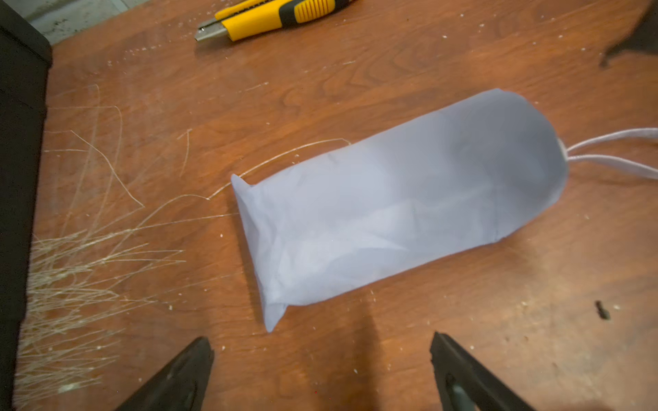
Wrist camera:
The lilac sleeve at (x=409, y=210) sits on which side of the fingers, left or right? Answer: In this image, the lilac sleeve at (x=409, y=210) sits on the gripper's right.
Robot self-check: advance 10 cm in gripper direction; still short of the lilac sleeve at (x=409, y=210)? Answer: nope
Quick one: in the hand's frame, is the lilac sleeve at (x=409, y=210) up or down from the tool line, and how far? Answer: For the arm to point straight at the lilac sleeve at (x=409, y=210), its up/down shift in gripper coordinates is 3.1 cm up.
